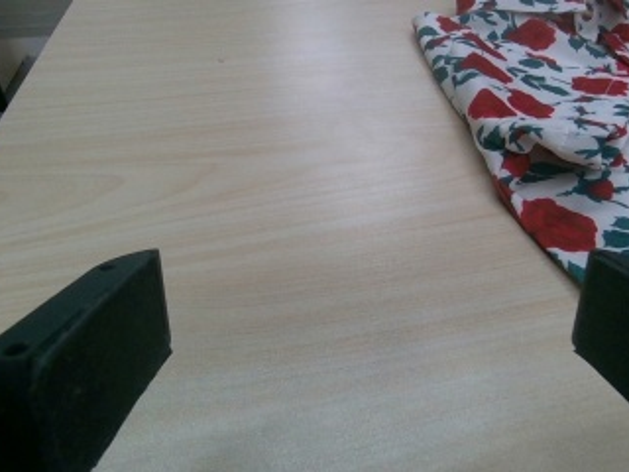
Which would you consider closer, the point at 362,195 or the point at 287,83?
the point at 362,195

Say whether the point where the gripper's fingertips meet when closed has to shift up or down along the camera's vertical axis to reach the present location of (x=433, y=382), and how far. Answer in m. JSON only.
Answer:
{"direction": "down", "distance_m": 0.037}

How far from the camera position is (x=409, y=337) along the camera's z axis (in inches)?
5.49

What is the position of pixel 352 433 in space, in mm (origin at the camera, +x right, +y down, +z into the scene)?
(11, 55, 118)

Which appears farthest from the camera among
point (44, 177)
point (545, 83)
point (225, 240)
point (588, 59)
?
point (588, 59)

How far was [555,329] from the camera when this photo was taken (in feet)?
0.462

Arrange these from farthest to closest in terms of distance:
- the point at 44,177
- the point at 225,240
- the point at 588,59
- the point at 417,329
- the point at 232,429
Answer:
the point at 588,59 > the point at 44,177 > the point at 225,240 > the point at 417,329 > the point at 232,429

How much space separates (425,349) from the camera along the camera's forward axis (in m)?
0.136

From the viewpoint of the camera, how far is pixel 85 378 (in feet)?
0.211

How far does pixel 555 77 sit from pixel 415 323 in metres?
0.227

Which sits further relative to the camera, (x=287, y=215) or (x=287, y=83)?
(x=287, y=83)

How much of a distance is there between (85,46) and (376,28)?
0.223 meters

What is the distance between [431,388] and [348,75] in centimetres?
21.7

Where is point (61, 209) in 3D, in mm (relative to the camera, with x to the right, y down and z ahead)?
(-109, -11, 187)

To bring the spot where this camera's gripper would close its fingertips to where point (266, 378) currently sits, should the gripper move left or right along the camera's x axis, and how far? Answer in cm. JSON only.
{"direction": "left", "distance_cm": 2.8}

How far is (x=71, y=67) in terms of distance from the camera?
0.290 metres

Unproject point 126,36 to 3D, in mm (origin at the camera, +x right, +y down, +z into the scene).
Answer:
(-144, -153, 331)

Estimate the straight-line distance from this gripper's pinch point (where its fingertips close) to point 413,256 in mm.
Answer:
58

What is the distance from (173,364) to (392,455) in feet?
0.230

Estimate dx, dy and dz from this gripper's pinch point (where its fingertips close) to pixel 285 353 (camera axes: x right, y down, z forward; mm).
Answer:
(-22, 30, 23)

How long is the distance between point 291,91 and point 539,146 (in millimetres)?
149

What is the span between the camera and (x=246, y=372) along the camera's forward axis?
0.131 m

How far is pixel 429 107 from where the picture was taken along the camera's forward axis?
251mm

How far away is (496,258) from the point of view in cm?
16.4

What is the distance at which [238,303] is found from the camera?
0.493ft

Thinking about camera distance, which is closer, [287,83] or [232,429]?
[232,429]

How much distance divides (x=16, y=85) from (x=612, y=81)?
6.206 ft
